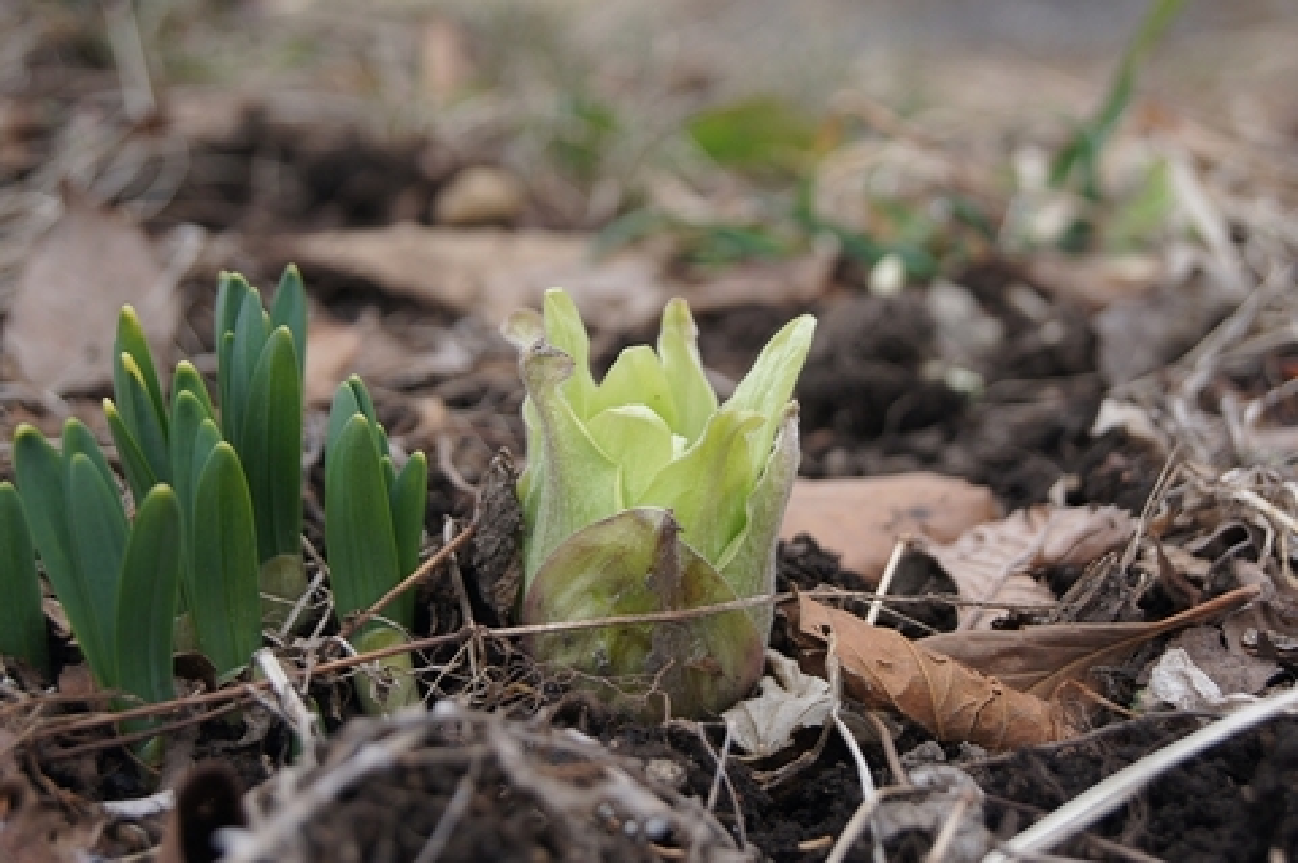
Quick sanity check: the dry brown leaf located at [1066, 645] more than 10 in out from the camera? Yes or no?
Answer:
Yes
From this vantage point, how far off is the point at [1277, 504]? [inches] Digits only.
Answer:
18.6
Give me the range from the camera to the small twig located at [406, 582]. [inches] Digits only.
Answer:
16.1
i need the depth for the butterbur sprout located at [653, 507]
[inches] Digits only.
Answer:
15.4
How far apart, point to point, are the small twig located at [406, 582] and the dry brown leaf located at [1066, 645]? [inches] Digits only.
Answer:
5.5
